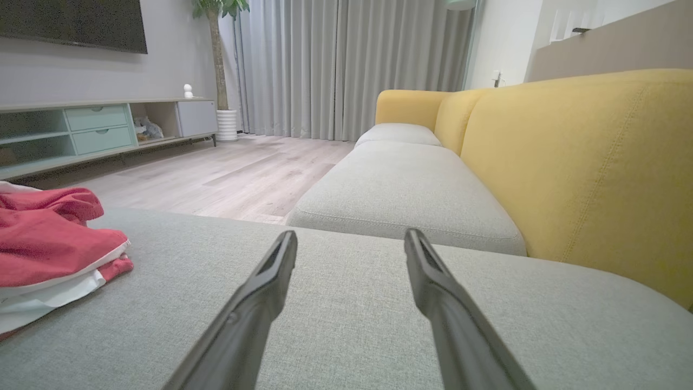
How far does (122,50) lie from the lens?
6.638 feet

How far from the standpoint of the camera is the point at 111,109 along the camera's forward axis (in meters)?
1.793

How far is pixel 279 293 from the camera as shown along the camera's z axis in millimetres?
84

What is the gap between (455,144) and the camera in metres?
1.542

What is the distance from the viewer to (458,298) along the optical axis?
0.235ft

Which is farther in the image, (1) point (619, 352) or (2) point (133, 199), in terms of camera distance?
(2) point (133, 199)

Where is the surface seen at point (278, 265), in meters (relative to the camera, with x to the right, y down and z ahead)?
(-0.022, 0.016, 0.088)

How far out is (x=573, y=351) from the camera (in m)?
0.242

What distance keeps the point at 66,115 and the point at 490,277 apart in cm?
234.1

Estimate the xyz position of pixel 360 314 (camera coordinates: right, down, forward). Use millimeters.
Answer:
(14, 99, 268)

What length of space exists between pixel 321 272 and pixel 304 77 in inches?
145.12

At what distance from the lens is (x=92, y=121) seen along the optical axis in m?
1.691

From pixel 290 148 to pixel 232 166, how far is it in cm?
90.3

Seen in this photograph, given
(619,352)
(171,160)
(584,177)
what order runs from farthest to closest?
(171,160)
(584,177)
(619,352)

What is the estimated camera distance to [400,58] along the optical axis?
317.8 cm

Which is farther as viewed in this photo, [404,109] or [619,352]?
[404,109]

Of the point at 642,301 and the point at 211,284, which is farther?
the point at 642,301

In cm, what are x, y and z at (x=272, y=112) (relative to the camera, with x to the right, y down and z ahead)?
(-104.3, -144.9, 370.7)

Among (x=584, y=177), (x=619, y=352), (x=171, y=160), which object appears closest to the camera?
(x=619, y=352)

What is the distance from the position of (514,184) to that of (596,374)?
1.980 feet

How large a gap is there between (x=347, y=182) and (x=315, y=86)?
3184mm

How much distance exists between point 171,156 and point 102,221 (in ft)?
7.754

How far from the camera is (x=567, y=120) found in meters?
0.542
